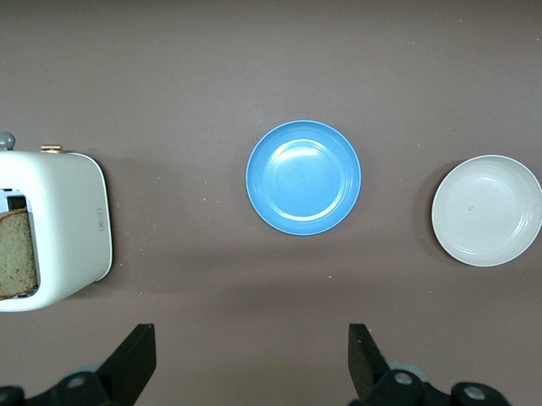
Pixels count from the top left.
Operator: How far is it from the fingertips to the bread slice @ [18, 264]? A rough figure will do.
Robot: 419 millimeters.
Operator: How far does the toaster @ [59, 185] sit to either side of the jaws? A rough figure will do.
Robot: Left by 292 millimeters.
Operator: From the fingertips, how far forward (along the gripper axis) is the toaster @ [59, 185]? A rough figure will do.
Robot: 301 millimeters.
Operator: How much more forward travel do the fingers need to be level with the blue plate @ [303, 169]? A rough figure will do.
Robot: 428 millimeters.
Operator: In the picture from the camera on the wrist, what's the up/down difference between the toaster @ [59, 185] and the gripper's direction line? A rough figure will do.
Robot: Up by 66 millimeters.
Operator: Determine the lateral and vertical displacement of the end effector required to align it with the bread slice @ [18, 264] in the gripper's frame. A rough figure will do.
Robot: Left by 326 millimeters, then down by 37 millimeters.
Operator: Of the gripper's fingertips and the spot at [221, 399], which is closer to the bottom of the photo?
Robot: The spot at [221, 399].
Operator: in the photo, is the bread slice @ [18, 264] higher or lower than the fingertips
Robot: Higher.
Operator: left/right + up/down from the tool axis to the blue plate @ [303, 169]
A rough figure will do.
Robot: Right by 62 millimeters, then up by 91 millimeters.
